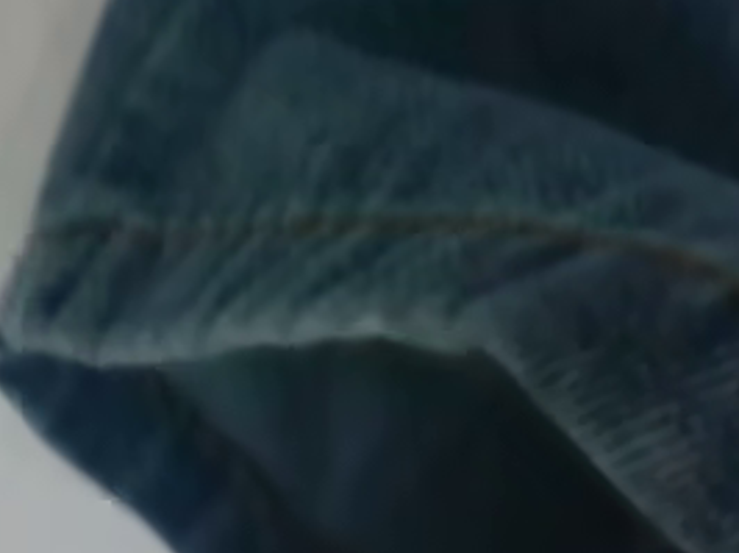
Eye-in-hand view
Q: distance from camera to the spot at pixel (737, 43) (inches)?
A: 9.4 inches
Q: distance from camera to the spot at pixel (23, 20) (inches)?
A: 9.5 inches
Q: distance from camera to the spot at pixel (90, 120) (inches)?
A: 9.4 inches
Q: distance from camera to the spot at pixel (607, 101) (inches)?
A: 9.4 inches
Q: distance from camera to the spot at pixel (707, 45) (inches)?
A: 9.4 inches
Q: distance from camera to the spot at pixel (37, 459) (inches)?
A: 10.5 inches
